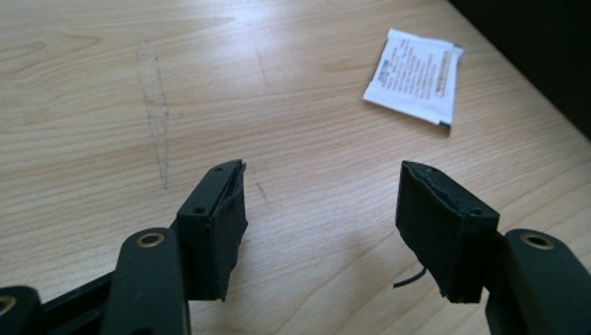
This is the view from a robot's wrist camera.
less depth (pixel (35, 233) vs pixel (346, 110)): pixel (35, 233)
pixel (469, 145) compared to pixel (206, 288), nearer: pixel (206, 288)
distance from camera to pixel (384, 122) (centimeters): 15.4
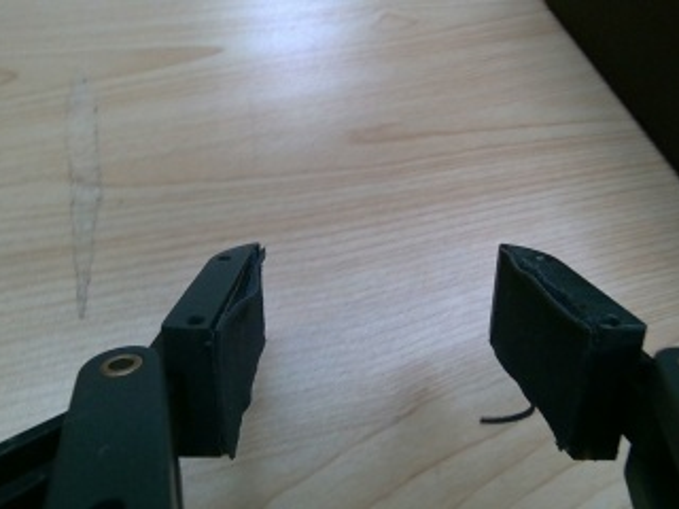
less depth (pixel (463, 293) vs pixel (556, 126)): pixel (463, 293)
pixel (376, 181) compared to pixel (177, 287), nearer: pixel (177, 287)
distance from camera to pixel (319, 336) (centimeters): 13.2
